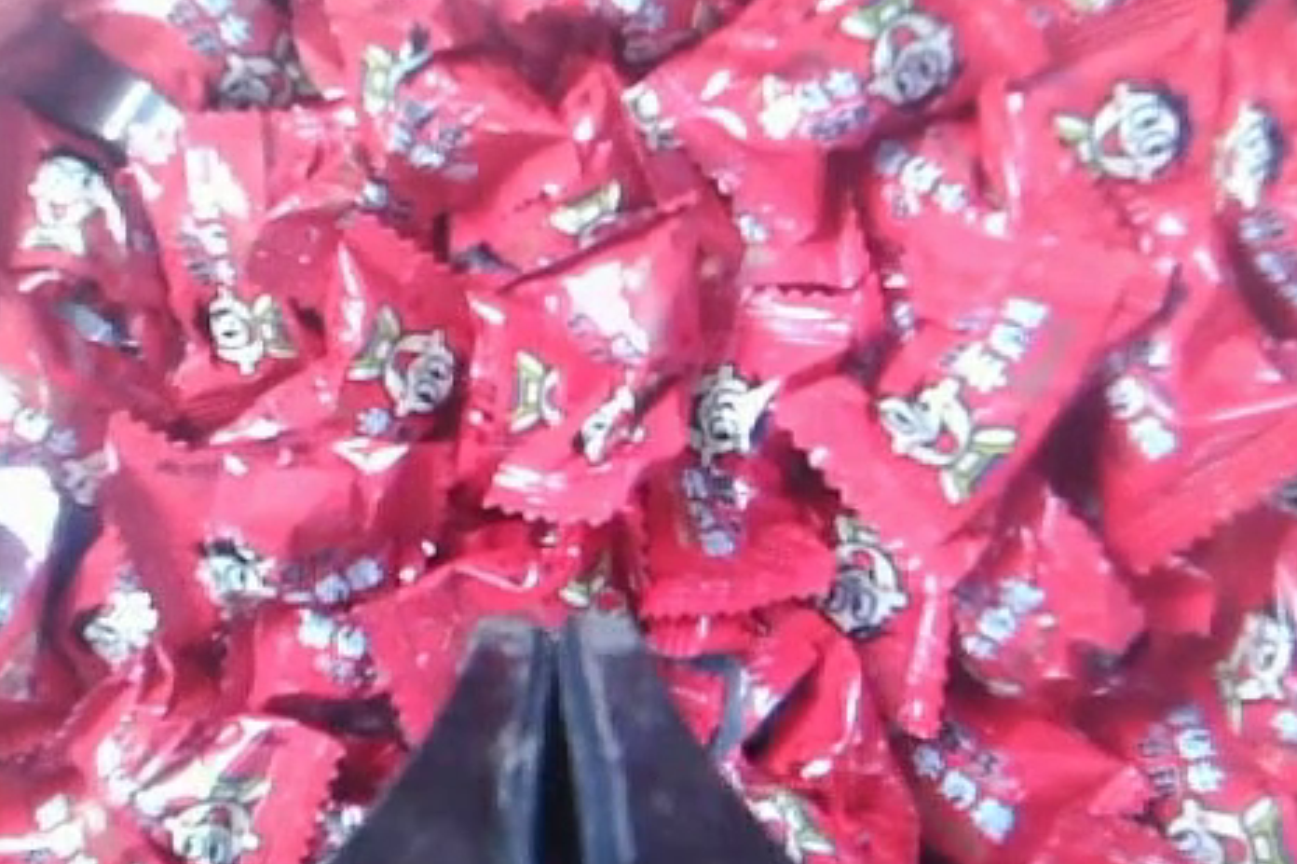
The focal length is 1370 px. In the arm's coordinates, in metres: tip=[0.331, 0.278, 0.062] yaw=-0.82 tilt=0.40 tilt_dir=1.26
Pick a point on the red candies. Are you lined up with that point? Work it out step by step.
Red candies: at (848, 269)
Going straight down, the gripper lands at: (637, 598)
Gap right in the image ≈ 0.025 m
Gap up in the image ≈ 0.043 m
Image right, in the arm's axes = (cos(yaw), sin(yaw)) = (cos(-0.82), sin(-0.82)) = (0.682, -0.731)
Image up, in the arm's axes = (-sin(yaw), cos(yaw)) = (0.731, 0.682)
Move = gap right × image right + gap up × image up = 0.025 × (0.682, -0.731) + 0.043 × (0.731, 0.682) = (0.048, 0.011) m
Goal = tip + move = (0.331, 0.278) + (0.048, 0.011) = (0.379, 0.289) m
Distance to move = √(0.048² + 0.011²) = 0.049 m
Lined up (within 0.02 m)? 0.049 ≥ 0.02, so no
